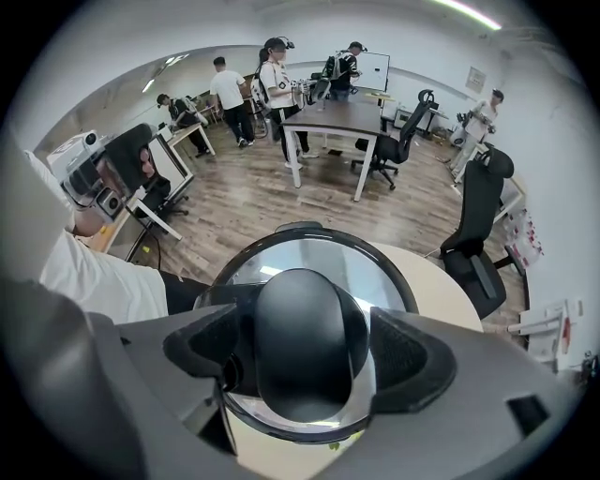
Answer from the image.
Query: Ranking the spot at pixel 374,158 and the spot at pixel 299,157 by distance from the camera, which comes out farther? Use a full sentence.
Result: Of the spot at pixel 374,158 and the spot at pixel 299,157, the one with the larger depth is the spot at pixel 299,157.
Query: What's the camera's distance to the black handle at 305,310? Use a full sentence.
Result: Looking through the camera, the black handle at 305,310 is about 0.09 meters away.
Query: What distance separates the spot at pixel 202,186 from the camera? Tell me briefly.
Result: The spot at pixel 202,186 sits 1.91 meters from the camera.
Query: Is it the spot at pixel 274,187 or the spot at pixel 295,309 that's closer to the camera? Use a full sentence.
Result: In the depth comparison of the spot at pixel 274,187 and the spot at pixel 295,309, the closer one is the spot at pixel 295,309.
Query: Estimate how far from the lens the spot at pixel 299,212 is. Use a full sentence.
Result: Along the camera's viewing axis, the spot at pixel 299,212 is 1.46 meters out.
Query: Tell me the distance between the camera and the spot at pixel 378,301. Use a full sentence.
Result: From where the picture was taken, the spot at pixel 378,301 is about 0.12 meters away.
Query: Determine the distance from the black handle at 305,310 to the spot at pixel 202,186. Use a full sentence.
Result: The black handle at 305,310 and the spot at pixel 202,186 sit about 2.60 meters from each other.
